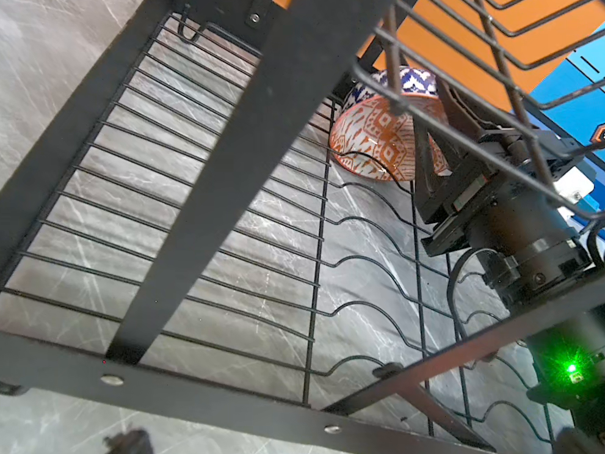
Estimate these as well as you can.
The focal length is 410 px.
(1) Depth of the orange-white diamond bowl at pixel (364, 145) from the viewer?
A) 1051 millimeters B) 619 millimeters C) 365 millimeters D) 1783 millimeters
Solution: C)
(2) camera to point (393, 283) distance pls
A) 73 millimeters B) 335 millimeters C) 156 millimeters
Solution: B)
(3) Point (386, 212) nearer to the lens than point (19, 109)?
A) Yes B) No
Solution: B)
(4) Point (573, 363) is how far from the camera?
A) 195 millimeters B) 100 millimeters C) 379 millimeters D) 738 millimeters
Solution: A)
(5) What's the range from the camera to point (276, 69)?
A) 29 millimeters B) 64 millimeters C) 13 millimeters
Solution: B)
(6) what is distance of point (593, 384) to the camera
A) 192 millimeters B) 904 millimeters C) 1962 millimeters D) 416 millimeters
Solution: A)
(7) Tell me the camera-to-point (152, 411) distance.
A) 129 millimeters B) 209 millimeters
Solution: B)
